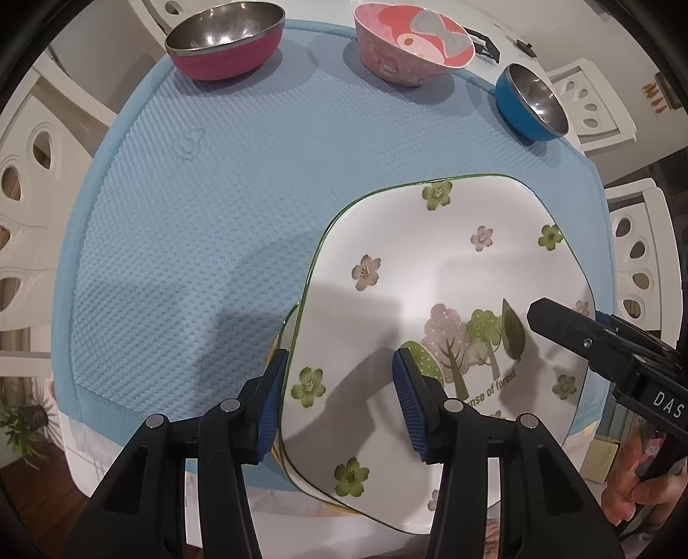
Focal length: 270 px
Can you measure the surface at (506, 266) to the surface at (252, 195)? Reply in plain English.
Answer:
The direct distance between the surface at (506, 266) and the surface at (252, 195) works out to 0.163 m.
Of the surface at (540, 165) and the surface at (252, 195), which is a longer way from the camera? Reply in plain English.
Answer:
Of the surface at (540, 165) and the surface at (252, 195), the camera is farther from the surface at (540, 165).
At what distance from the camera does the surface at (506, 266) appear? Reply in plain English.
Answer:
The depth of the surface at (506, 266) is 0.117 m.
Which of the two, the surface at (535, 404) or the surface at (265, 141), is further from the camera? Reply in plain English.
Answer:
Of the surface at (535, 404) and the surface at (265, 141), the more distant from the viewpoint is the surface at (265, 141).
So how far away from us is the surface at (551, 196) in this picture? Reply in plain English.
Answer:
The depth of the surface at (551, 196) is 0.233 m.
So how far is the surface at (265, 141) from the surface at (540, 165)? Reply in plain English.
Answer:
The Euclidean distance from the surface at (265, 141) to the surface at (540, 165) measures 0.321 m.
